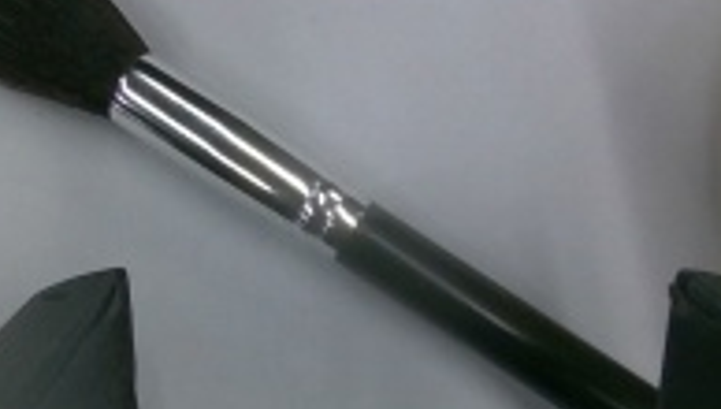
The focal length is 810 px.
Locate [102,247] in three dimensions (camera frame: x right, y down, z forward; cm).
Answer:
(-4.9, 0.8, 15.0)

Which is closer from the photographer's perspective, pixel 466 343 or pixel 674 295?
pixel 674 295

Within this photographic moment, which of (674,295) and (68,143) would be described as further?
(68,143)

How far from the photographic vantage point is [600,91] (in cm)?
15.0

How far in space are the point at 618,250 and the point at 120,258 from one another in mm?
92

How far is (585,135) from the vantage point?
0.150 metres

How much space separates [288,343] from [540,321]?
4.6 cm

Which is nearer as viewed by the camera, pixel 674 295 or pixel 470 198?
pixel 674 295

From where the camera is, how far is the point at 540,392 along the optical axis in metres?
0.141

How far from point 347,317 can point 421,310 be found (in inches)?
0.58

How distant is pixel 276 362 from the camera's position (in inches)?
5.79

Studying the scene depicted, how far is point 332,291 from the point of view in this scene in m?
0.148

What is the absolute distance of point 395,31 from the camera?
15.2cm

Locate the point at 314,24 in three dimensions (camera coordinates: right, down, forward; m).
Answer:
(-0.009, -0.033, 0.153)

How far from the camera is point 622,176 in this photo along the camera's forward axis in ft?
0.488

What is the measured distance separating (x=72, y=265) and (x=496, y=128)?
0.083m

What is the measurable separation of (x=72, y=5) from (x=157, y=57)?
0.019 metres

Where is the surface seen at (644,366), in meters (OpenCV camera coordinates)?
(0.051, 0.029, 0.145)

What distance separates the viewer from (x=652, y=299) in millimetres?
147

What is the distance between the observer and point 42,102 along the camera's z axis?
0.153m

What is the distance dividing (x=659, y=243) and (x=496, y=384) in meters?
0.039
